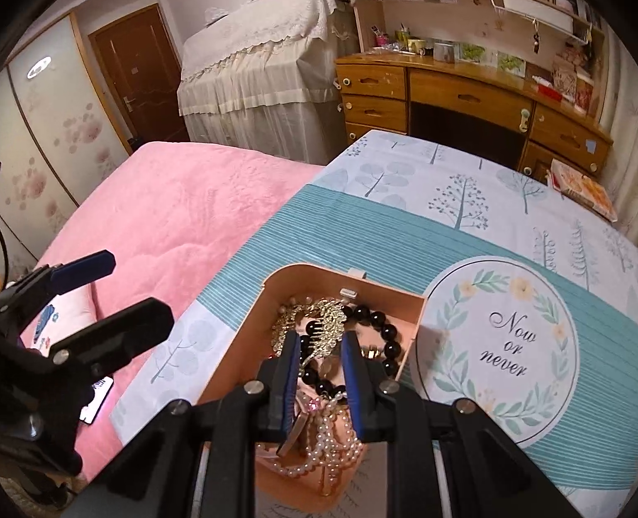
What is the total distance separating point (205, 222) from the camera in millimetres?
584

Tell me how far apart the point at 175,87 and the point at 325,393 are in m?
3.416

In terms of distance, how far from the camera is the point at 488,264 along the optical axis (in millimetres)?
237

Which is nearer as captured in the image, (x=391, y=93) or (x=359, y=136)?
(x=391, y=93)

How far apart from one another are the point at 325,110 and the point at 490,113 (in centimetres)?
78.0

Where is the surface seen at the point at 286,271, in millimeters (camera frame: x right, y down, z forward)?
(-29, 11, 222)

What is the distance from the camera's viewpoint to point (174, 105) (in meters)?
2.284

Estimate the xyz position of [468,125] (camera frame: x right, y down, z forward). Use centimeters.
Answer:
(57.4, -52.7, 75.5)

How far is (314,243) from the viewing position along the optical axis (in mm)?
299

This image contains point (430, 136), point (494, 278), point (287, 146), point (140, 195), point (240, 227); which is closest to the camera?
point (494, 278)

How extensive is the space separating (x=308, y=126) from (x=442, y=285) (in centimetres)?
116.5

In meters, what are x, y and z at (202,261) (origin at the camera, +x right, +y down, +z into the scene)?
(-0.250, 0.004, 0.504)

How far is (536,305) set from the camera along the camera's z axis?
0.631 ft

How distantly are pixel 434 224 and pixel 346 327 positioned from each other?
0.548ft

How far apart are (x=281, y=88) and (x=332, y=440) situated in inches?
53.01

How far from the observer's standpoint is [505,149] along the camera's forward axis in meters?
0.711

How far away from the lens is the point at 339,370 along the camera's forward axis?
19.9 centimetres

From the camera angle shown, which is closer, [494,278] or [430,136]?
[494,278]

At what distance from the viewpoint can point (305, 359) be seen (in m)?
0.201

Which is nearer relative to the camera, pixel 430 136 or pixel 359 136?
pixel 430 136

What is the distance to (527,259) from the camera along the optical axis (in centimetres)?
22.7

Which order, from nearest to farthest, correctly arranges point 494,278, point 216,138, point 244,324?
point 244,324 → point 494,278 → point 216,138

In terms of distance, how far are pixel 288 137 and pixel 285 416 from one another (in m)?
1.443
